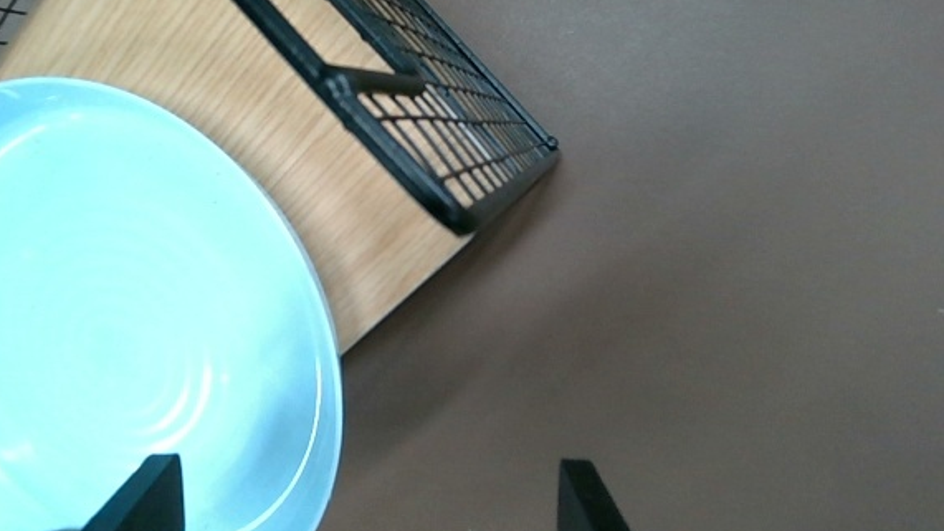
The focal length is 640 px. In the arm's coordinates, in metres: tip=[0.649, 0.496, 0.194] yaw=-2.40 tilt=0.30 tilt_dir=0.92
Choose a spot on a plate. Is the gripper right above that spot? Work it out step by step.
Plate: at (104, 300)
Going straight down, the gripper lands at: (501, 289)
Gap right in the image ≈ -0.113 m
Gap up in the image ≈ 0.029 m
Image right, in the arm's axes = (cos(yaw), sin(yaw)) = (cos(-2.40), sin(-2.40)) = (-0.737, -0.675)
Image up, in the arm's axes = (-sin(yaw), cos(yaw)) = (0.675, -0.737)
Move = gap right × image right + gap up × image up = -0.113 × (-0.737, -0.675) + 0.029 × (0.675, -0.737) = (0.103, 0.055) m
New position = tip + move = (0.649, 0.496) + (0.103, 0.055) = (0.752, 0.551) m
Distance to move = √(0.103² + 0.055²) = 0.117 m
Lined up (within 0.02 m)? 0.117 ≥ 0.02, so no
